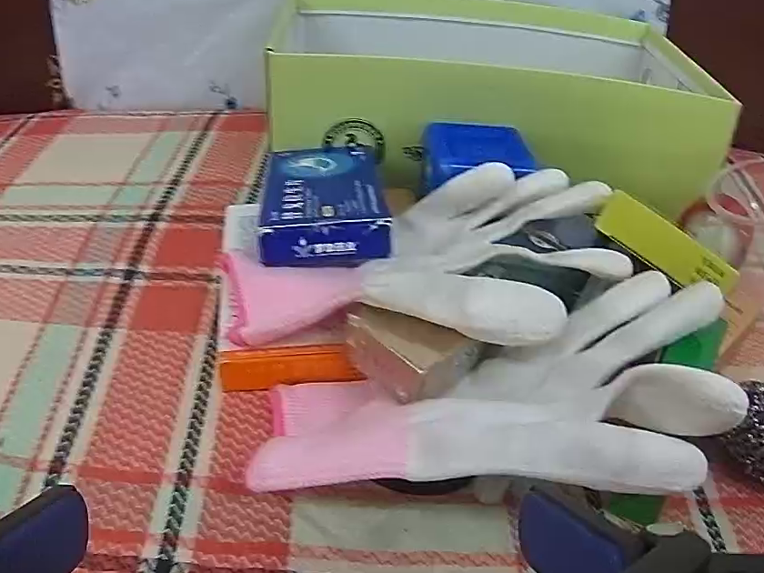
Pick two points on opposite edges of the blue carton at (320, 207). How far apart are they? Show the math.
Physical size ≈ 5.7 cm
Edges: (258, 207), (387, 207)
Size in pixels = 387 - 258 = 129 px
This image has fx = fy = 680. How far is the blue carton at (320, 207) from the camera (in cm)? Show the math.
Depth = focal length * physical size / size in pixels = 680 * 5.7 / 129 = 30.0 cm
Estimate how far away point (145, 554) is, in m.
0.219
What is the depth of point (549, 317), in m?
0.227
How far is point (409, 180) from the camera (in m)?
0.381
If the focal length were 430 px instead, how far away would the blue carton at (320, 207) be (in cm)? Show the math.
Depth = focal length * physical size / size in pixels = 430 * 5.7 / 129 = 19.0 cm
